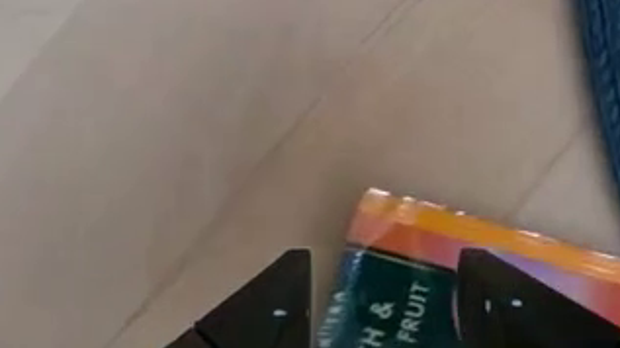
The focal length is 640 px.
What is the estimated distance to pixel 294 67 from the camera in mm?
119

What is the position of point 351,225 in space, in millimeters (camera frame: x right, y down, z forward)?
(8, 10, 123)

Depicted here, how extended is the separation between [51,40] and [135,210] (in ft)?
0.112

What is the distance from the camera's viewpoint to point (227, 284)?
0.401 feet

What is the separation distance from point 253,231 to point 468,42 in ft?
0.181

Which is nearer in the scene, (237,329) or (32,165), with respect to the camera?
(237,329)

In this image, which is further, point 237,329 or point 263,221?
point 263,221

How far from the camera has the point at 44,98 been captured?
0.114 metres

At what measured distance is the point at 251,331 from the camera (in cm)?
7.3

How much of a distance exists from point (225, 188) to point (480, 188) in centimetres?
5.0

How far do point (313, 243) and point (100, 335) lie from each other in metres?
0.044

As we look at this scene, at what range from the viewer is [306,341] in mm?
88

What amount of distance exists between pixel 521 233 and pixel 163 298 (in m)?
0.070

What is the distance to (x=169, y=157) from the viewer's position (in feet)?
0.387

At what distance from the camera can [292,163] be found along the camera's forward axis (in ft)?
0.396

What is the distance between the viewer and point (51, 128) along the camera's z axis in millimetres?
115

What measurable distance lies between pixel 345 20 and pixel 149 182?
0.048 meters

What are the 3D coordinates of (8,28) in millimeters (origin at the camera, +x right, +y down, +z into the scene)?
(-54, -26, 112)

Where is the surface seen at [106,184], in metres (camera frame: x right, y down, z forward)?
(-0.038, 0.002, 0.117)

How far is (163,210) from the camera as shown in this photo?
0.390ft
